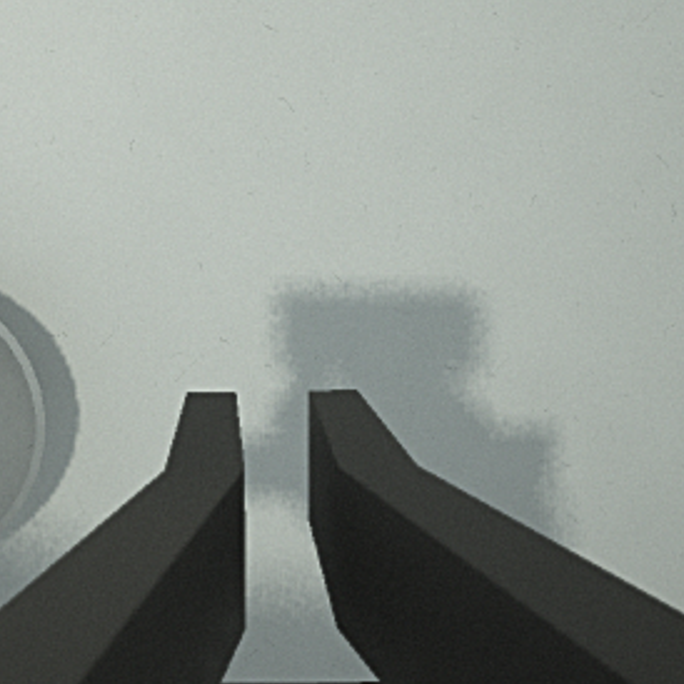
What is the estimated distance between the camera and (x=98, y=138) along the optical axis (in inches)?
10.24

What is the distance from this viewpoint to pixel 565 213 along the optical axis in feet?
1.089

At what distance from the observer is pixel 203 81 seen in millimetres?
265

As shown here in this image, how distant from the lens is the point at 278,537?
0.343 meters

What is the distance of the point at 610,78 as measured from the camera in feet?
1.040

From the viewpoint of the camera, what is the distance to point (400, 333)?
1.073 feet
